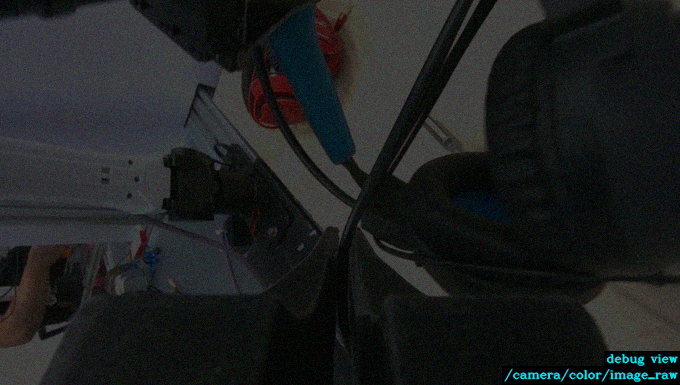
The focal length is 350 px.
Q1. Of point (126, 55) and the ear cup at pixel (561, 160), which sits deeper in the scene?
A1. point (126, 55)

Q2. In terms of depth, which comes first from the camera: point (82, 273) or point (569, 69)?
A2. point (569, 69)

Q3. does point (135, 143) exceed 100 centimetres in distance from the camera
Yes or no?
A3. no

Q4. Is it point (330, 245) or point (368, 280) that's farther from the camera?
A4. point (330, 245)

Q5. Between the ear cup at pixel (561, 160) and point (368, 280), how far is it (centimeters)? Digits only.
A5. 7

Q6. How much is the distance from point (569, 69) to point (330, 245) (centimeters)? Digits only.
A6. 9

